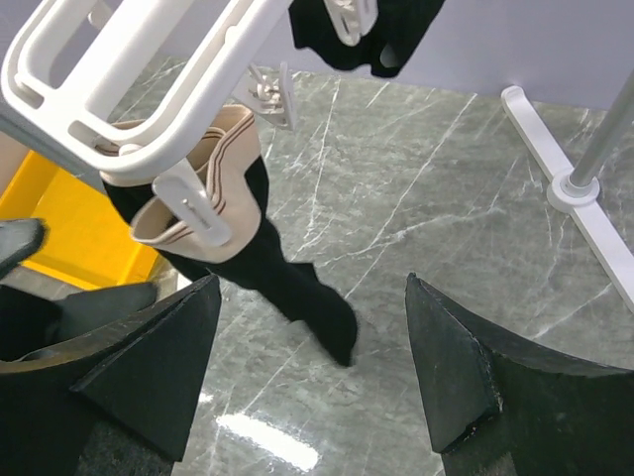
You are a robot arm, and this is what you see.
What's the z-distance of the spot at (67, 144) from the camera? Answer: 0.152 m
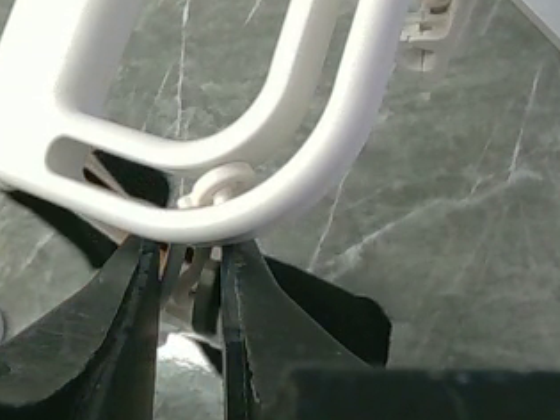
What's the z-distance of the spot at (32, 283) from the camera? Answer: 0.622 m
